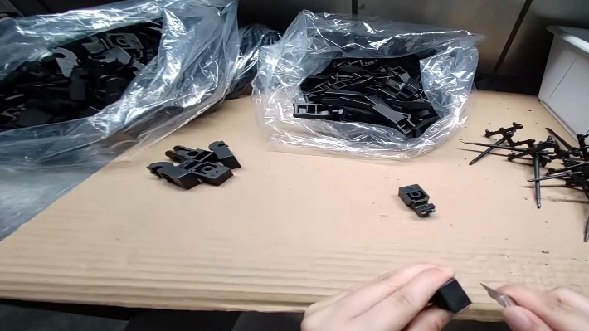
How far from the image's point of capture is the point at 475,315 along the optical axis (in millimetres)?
128

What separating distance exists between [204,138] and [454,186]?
267 millimetres

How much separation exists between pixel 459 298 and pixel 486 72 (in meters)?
0.543

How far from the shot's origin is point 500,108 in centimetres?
33.2

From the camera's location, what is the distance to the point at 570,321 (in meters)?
0.076

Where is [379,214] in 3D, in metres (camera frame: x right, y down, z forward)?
(0.068, 0.055, 0.211)

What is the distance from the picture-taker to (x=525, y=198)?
0.625 feet

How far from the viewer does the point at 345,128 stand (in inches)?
10.97

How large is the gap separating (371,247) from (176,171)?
0.595 feet

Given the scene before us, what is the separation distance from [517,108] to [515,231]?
0.298m

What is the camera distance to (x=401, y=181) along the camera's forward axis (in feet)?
0.783

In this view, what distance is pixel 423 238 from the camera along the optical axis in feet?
0.593

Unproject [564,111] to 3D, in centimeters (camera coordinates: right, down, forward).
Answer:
(36.5, -11.0, 27.6)

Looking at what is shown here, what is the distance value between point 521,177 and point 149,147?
0.372 metres

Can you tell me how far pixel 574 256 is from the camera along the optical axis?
135 millimetres

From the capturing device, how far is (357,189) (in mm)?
241

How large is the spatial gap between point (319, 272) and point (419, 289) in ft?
0.263

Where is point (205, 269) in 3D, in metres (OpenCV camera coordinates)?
(-0.056, 0.093, 0.202)
